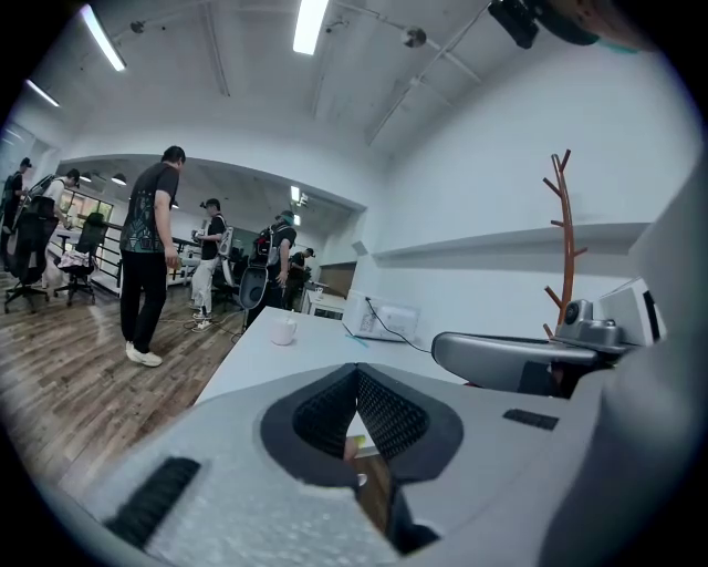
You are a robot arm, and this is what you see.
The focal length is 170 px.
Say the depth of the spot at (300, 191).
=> 365.6 cm
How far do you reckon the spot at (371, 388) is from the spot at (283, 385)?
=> 5.1 cm
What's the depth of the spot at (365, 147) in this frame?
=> 216.4 cm
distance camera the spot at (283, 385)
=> 7.7 cm
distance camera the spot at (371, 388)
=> 9.1 cm
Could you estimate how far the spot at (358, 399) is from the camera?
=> 9.9 cm
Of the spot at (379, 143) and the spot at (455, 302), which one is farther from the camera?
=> The spot at (379, 143)
